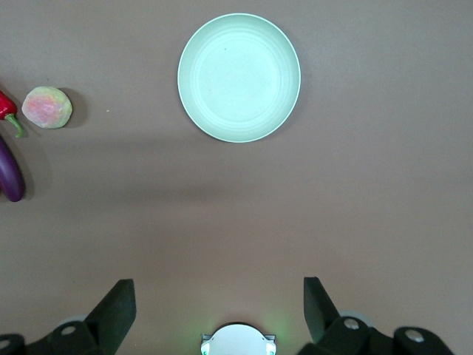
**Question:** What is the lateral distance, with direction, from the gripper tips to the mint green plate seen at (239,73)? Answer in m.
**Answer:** right by 0.016 m

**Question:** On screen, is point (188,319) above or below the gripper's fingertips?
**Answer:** below

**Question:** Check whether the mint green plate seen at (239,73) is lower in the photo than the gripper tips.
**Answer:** no

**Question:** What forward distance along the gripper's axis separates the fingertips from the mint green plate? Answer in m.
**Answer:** ~0.391 m

